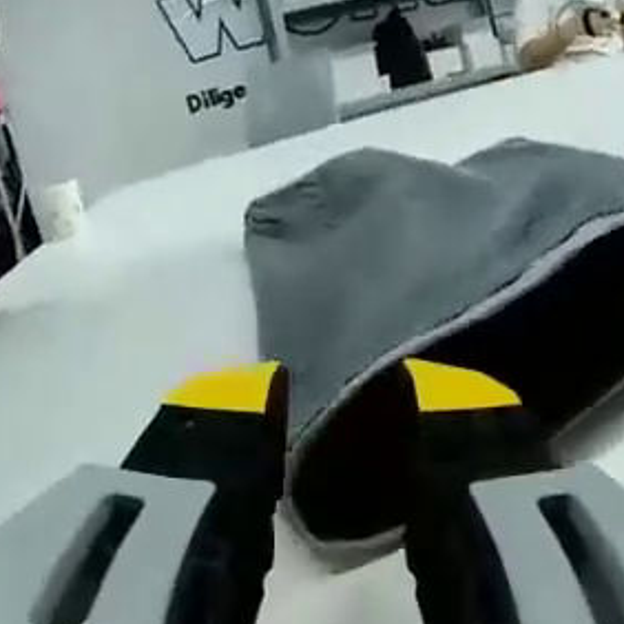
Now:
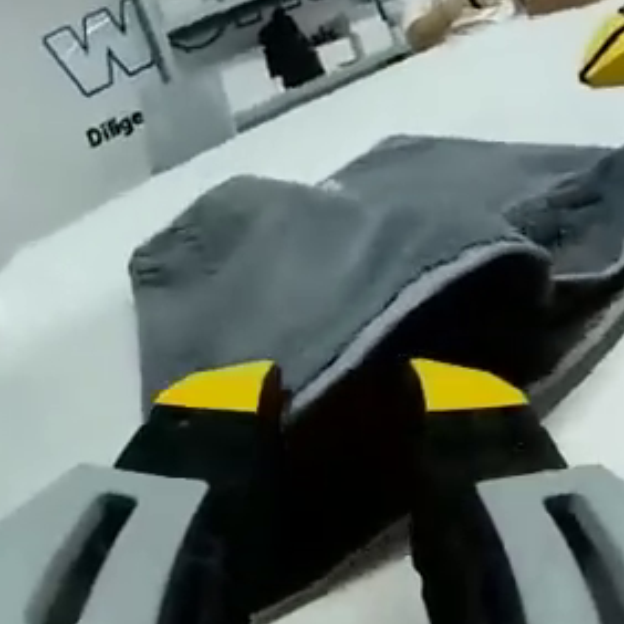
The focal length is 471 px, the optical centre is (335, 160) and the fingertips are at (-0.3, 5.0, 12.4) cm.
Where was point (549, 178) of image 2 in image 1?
out of view
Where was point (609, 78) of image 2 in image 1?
out of view
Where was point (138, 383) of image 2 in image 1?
[254, 323]
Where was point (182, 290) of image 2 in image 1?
[300, 243]
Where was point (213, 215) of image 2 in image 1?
[342, 177]
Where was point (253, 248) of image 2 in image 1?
[379, 212]
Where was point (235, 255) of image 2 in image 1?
[359, 216]
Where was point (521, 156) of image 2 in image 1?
out of view
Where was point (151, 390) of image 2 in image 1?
[267, 328]
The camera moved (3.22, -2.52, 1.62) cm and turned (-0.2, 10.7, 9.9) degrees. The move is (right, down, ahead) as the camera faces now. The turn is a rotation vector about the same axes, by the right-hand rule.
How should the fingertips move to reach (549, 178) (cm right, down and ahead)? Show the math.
In image 1: out of view, so can't triangulate
Depth ≈ 27.5 cm
Right of the camera ≈ 13.5 cm
Down from the camera ≈ 1.1 cm
From the fingertips = (right, down, depth) - fingertips = (13.5, 1.1, 27.5) - (-0.3, 5.0, 12.4) = (13.8, -3.9, 15.1) cm
Is that point where the fingertips would close? no
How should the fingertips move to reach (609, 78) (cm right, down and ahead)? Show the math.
In image 1: out of view, so can't triangulate
Depth ≈ 22.0 cm
Right of the camera ≈ 14.8 cm
Down from the camera ≈ -4.4 cm
From the fingertips = (right, down, depth) - fingertips = (14.8, -4.4, 22.0) - (-0.3, 5.0, 12.4) = (15.1, -9.4, 9.6) cm
Is that point where the fingertips would close? no
